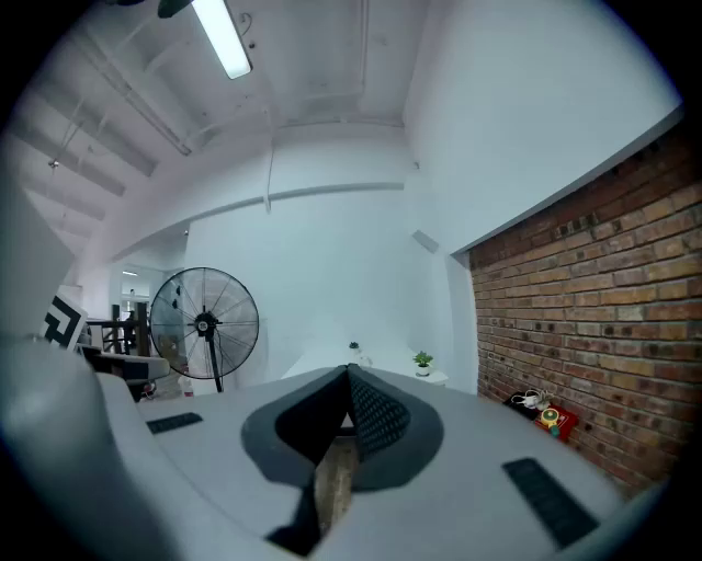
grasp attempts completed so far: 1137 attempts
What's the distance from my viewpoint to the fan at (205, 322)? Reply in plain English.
From the look of it, the fan at (205, 322) is 2.9 feet from the camera.
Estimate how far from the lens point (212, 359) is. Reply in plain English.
Point (212, 359) has a depth from the camera of 2.9 feet.
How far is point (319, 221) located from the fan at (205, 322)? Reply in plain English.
The real-world distance between point (319, 221) and the fan at (205, 322) is approximately 3.7 feet.
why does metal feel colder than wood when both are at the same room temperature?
metal conducts heat away from your skin faster than wood does.
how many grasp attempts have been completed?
1137 grasp attempts have been completed so far.
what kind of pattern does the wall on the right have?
rows of reddish-brown bricks
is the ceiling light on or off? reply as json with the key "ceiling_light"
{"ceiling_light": "on"}
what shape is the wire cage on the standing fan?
round, like a circle
